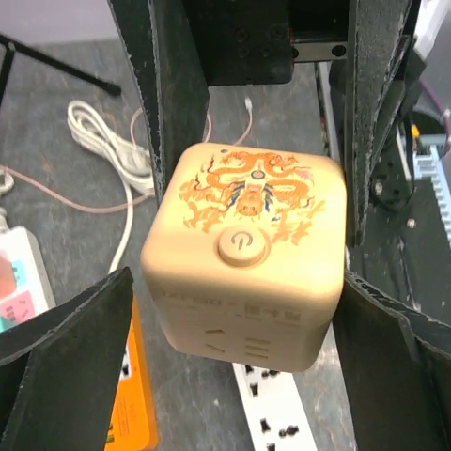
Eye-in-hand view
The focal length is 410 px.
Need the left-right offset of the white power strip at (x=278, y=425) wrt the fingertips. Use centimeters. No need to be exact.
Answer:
right: 4 cm
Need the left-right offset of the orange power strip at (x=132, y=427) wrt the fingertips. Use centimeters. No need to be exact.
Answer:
left: 9 cm
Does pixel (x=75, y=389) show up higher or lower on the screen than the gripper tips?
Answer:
lower
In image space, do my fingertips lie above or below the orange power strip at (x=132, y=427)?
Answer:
above
